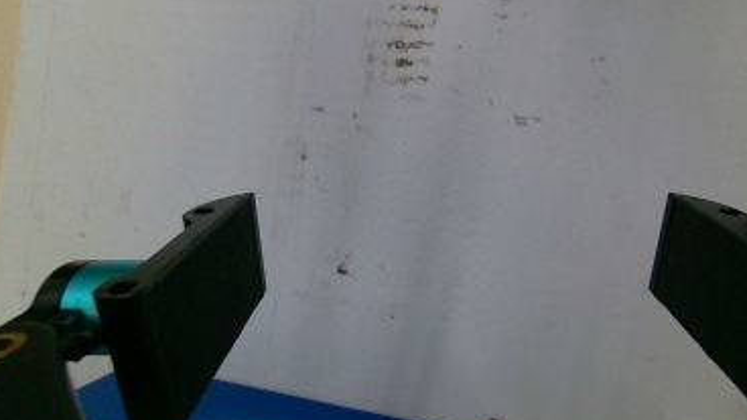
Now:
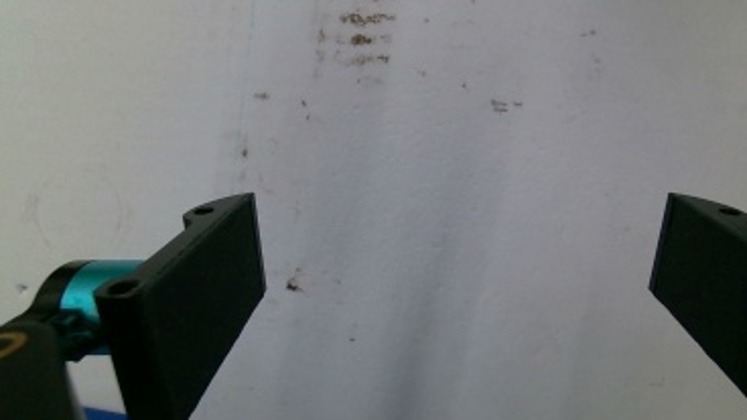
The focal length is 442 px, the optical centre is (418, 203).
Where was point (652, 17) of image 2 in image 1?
[653, 45]
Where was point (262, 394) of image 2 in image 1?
[315, 361]
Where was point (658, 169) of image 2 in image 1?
[656, 175]
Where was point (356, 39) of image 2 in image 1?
[399, 62]
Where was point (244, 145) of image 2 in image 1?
[303, 150]
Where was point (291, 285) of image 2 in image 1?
[341, 269]
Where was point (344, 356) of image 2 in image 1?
[385, 330]
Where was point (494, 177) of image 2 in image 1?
[515, 180]
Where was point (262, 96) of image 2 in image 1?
[319, 109]
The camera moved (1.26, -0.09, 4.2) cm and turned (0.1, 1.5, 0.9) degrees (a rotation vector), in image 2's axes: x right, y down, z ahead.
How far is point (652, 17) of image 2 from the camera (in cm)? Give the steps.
In image 1: (653, 45)
Lens distortion: small
Corrected for the turn = (653, 45) rotated by (-0.1, -1.5, -0.9) degrees = (636, 44)
Disparity in y = 44 − 17 = 27 px
Pixels from centre = 44 − 203 = -159 px
Depth = (focal length × move down − pixels from centre × move ahead) / disparity = (442 × (-0.09) − (-159) × 4.2) / 27 = (-39.78 − (-667.8)) / 27 = 628.02 / 27 = 23.3 cm
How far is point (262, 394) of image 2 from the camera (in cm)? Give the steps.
In image 1: (315, 361)
Lens distortion: small
Corrected for the turn = (315, 361) rotated by (-0.1, -1.5, -0.9) degrees = (305, 365)
Disparity in x = 305 − 262 = 43 px
Pixels from centre = 305 − 418 = -113 px
Depth = (focal length × move right − pixels from centre × move ahead) / disparity = (442 × 1.26 − (-113) × 4.2) / 43 = (556.92 − (-474.6)) / 43 = 1031.52 / 43 = 24.0 cm
